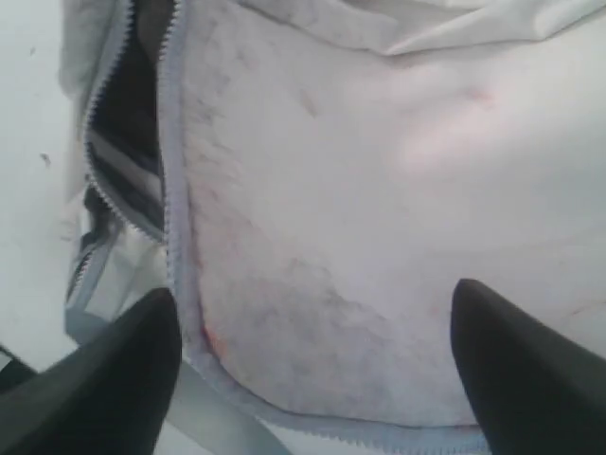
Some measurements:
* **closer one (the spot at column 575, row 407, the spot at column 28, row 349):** spot at column 575, row 407
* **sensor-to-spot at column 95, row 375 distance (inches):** 3.2
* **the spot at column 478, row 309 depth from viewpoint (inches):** 4.0
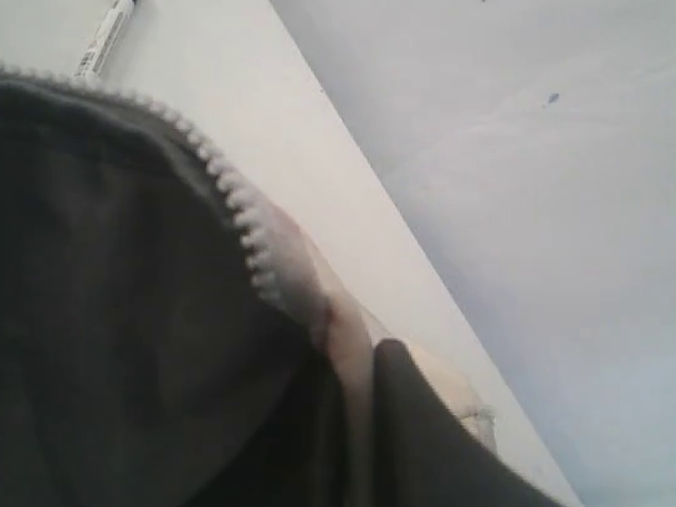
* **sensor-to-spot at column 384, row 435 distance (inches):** 3.4
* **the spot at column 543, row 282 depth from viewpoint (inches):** 24.5
